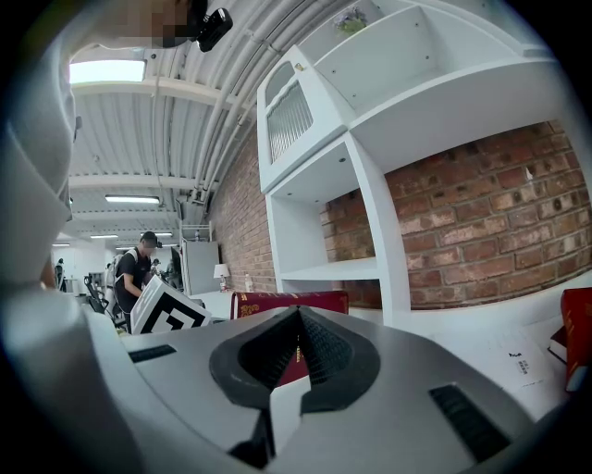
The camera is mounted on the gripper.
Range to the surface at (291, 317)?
96 mm.

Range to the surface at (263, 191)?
412 mm.

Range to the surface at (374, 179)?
235 mm.

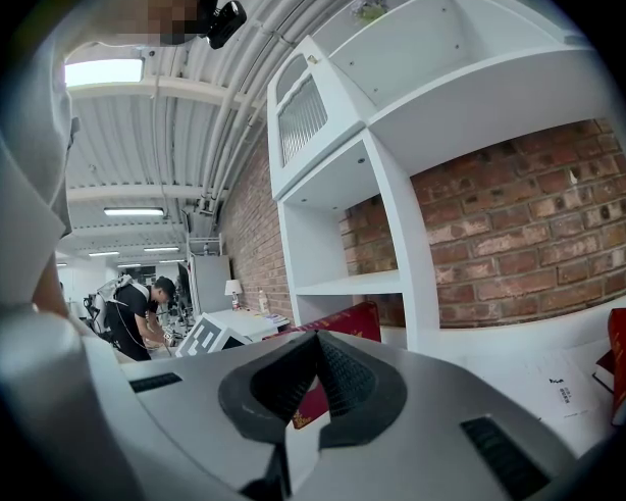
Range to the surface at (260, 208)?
1307 mm.

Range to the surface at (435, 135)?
209 mm.

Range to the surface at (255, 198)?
1403 mm.

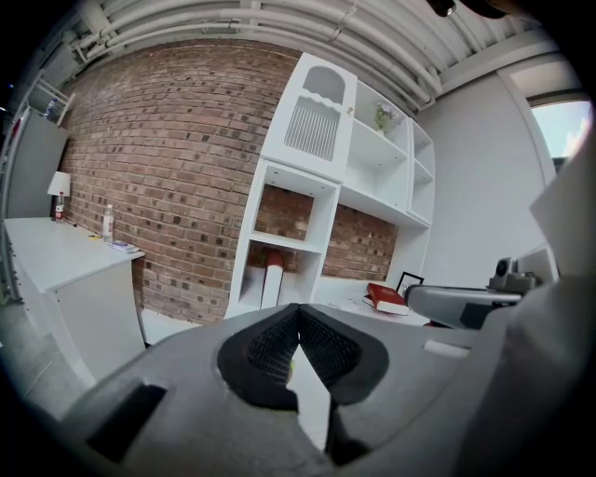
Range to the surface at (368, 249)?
921 mm.

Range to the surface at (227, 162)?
653 mm.

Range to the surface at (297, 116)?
415 mm.

